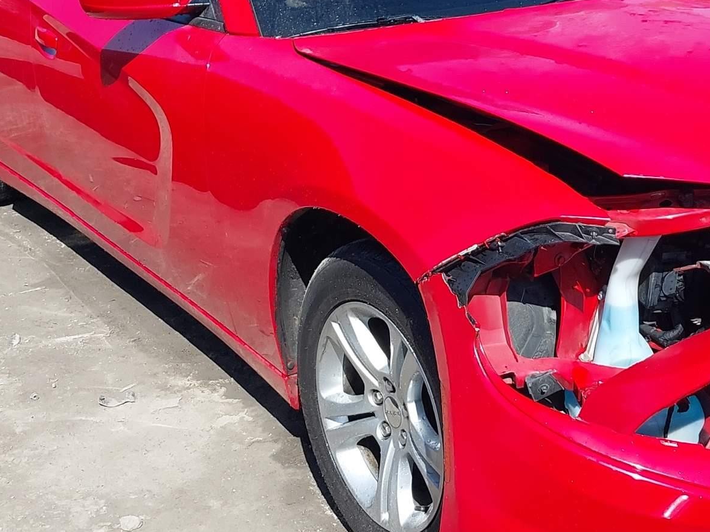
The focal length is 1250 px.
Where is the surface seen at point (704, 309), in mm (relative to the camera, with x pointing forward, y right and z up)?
(2440, 698, -88)

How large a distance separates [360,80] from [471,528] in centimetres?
103

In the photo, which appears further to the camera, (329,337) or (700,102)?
(329,337)

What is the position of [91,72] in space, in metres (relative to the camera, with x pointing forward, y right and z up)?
(3.91, -0.80, 0.60)

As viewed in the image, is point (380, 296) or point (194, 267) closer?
point (380, 296)

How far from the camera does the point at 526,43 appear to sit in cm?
283

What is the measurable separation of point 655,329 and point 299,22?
4.25 feet

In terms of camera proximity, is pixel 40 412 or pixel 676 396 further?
pixel 40 412

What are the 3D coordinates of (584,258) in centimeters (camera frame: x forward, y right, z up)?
(245, 46, 1)

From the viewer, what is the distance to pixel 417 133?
2.57m

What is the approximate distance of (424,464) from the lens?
9.24ft

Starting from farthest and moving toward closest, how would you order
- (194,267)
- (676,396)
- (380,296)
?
1. (194,267)
2. (380,296)
3. (676,396)

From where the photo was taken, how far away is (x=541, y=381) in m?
2.36

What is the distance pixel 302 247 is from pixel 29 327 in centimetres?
177

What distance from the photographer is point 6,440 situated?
3813 millimetres

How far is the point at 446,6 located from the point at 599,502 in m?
1.51

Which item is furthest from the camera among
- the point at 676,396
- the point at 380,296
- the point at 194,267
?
the point at 194,267

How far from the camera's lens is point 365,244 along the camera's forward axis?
9.21 ft

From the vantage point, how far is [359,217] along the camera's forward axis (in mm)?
2662

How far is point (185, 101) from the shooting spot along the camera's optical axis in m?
3.38

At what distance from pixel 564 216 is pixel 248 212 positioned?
3.74 feet

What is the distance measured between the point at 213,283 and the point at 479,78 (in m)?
1.20

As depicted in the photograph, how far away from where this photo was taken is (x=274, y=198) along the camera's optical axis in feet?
9.93
